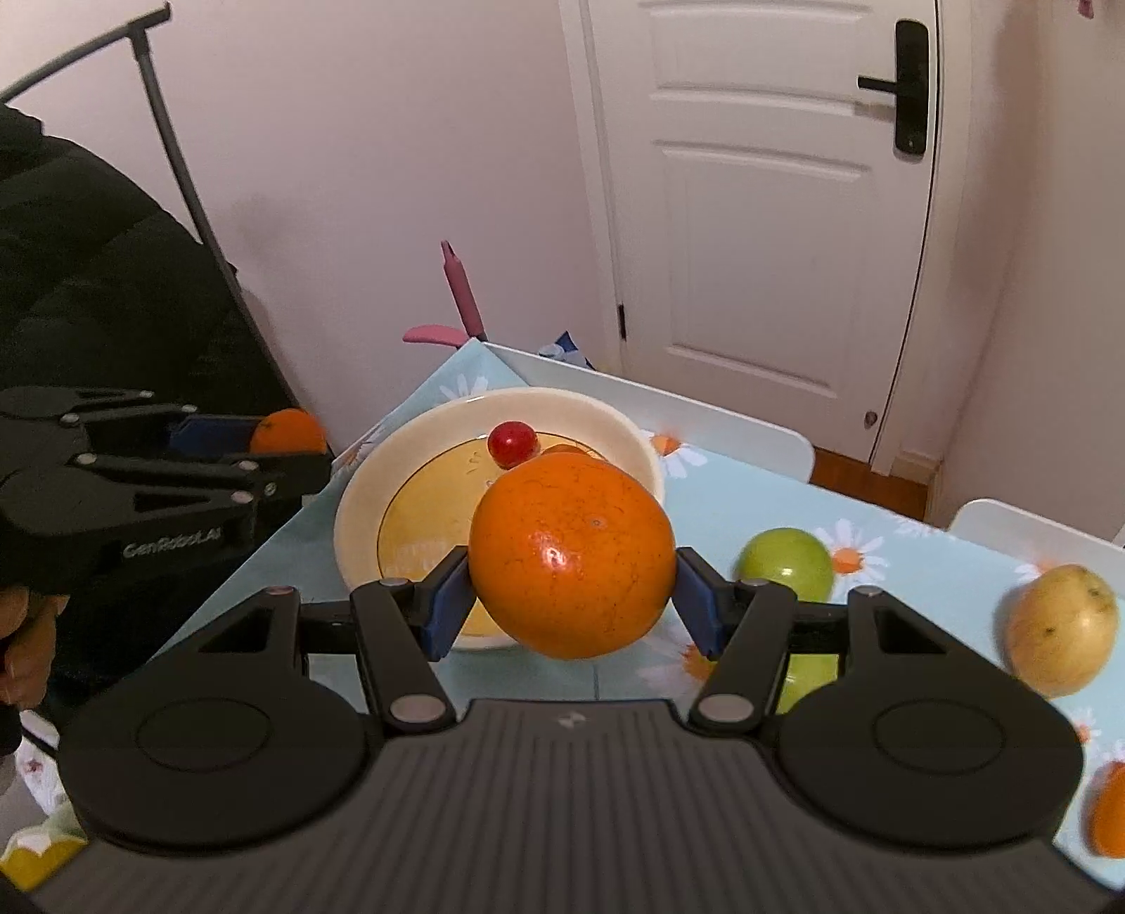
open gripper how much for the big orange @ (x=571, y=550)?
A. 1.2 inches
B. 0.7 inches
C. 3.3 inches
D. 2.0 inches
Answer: D. 2.0 inches
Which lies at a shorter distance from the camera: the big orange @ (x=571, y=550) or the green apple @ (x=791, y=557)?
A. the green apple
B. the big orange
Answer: B. the big orange
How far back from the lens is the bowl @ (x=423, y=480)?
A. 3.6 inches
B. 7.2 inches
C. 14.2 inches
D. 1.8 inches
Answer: C. 14.2 inches
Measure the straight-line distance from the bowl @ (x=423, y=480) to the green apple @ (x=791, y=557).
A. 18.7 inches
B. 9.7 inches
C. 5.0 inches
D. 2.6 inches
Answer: B. 9.7 inches
